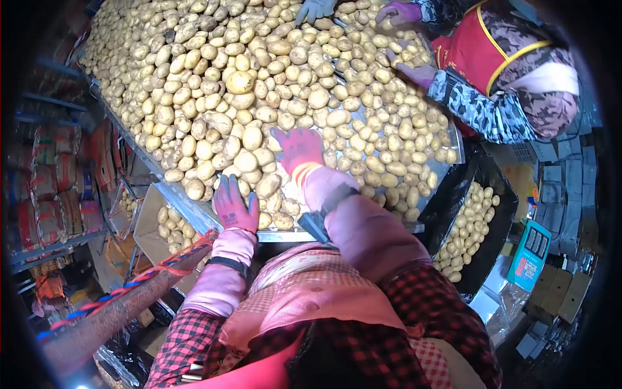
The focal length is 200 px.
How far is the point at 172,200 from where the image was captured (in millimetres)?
487

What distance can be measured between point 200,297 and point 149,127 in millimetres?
452

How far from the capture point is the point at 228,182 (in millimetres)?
451

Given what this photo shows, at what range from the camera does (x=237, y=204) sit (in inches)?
17.63

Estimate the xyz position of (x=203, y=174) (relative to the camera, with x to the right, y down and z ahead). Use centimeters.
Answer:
(-26.5, -6.2, 45.9)

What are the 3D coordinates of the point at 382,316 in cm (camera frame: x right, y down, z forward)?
(7.4, 11.7, 16.4)

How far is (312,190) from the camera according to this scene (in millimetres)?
366

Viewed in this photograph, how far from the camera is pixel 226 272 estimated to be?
348mm

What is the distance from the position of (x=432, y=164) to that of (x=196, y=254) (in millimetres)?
682

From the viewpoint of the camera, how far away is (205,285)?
0.30 m

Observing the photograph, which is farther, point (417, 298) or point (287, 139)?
point (287, 139)

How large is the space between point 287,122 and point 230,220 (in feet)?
0.89

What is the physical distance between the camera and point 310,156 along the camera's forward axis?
1.317ft

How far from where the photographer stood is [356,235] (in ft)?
0.99

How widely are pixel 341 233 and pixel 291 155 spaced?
0.19 meters

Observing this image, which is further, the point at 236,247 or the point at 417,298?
the point at 236,247

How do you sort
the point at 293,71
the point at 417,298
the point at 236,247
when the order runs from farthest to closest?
the point at 293,71 > the point at 236,247 > the point at 417,298

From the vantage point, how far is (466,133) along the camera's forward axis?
1.549 feet

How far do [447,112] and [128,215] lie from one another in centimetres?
138.9

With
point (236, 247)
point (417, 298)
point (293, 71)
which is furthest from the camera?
point (293, 71)

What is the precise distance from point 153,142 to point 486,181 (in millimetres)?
1145

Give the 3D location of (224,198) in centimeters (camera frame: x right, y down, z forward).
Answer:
(-19.9, 0.0, 45.1)
